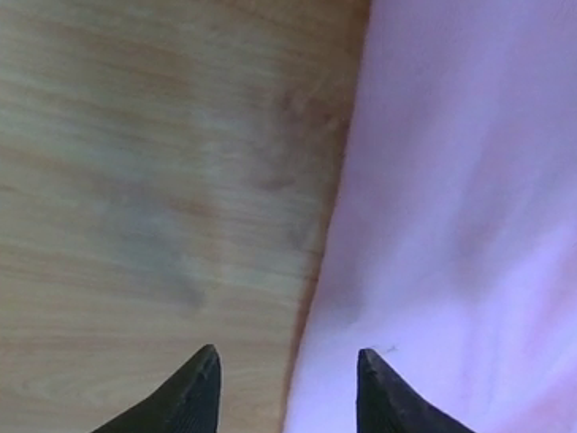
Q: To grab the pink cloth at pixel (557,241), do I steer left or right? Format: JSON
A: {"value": "right"}
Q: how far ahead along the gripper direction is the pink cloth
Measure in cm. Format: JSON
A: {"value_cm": 1.7}
